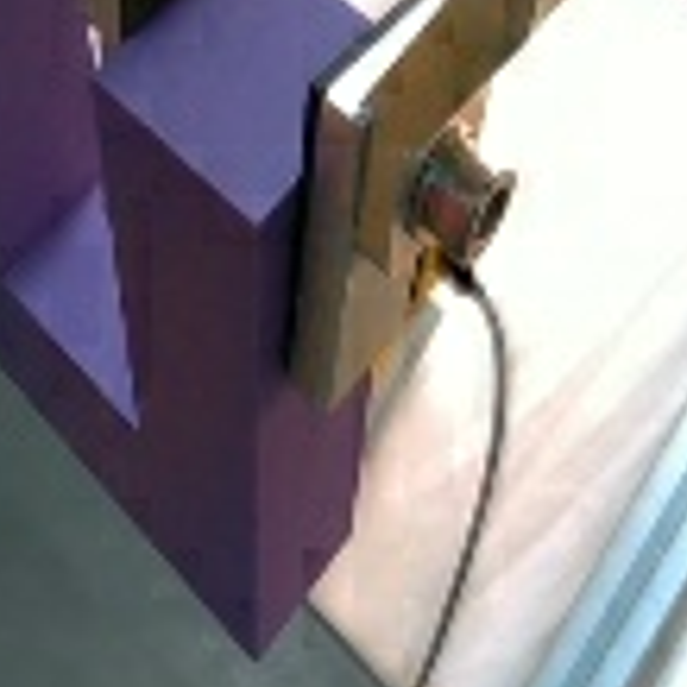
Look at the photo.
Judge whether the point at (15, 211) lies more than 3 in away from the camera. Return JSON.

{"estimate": true}

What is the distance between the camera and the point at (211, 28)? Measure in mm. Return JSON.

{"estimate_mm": 132}

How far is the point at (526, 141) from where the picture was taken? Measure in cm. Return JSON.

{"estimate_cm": 59}

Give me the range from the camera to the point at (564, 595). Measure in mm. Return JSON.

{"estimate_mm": 561}

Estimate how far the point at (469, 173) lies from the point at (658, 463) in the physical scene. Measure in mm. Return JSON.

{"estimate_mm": 463}

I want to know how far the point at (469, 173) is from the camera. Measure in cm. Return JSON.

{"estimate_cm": 11}

